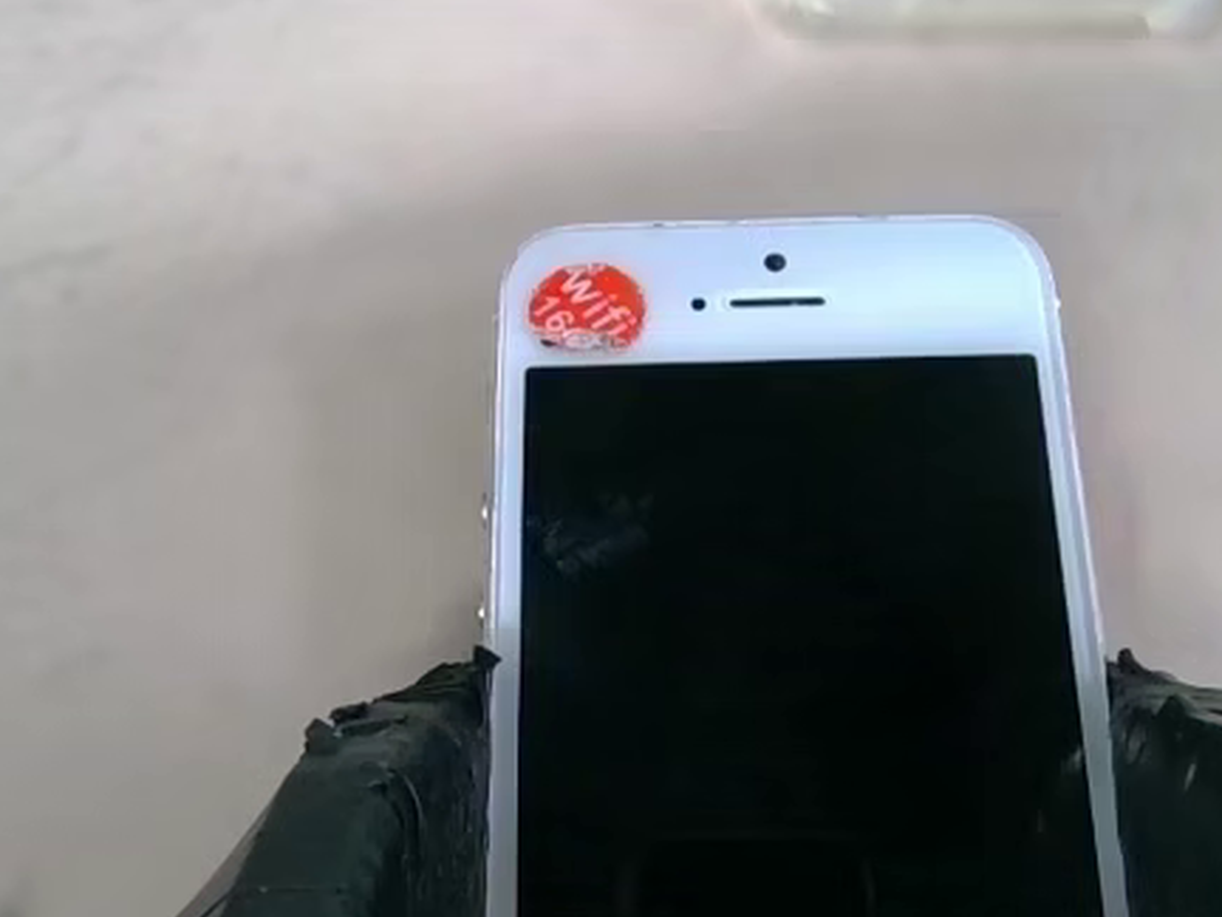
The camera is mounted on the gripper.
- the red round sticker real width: 0.4 in
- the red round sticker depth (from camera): 4.4 in
